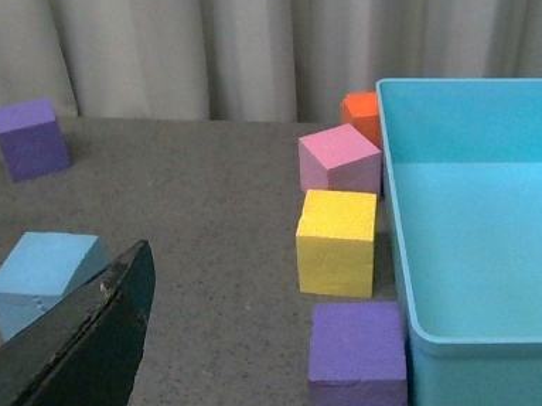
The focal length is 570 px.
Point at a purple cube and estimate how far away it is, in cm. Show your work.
Pixel: (357, 360)
Edges: (308, 372), (404, 369)
Span in pixels = √((404 - 308)² + (372 - 369)²) = 96 px
True span ≈ 5.7 cm
Distance = focal length · true span / span in pixels = 570 · 5.7 / 96 = 33.8 cm
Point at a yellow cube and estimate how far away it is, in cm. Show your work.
Pixel: (334, 235)
Edges: (332, 294), (337, 191)
Span in pixels = √((337 - 332)² + (294 - 191)²) = 103 px
True span ≈ 8.4 cm
Distance = focal length · true span / span in pixels = 570 · 8.4 / 103 = 46.5 cm
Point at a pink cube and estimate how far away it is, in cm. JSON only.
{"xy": [337, 159], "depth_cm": 52.6}
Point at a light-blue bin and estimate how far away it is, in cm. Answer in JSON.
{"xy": [520, 186], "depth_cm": 59.0}
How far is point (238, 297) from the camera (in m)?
0.464
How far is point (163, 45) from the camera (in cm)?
66.2
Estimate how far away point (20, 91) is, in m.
0.708
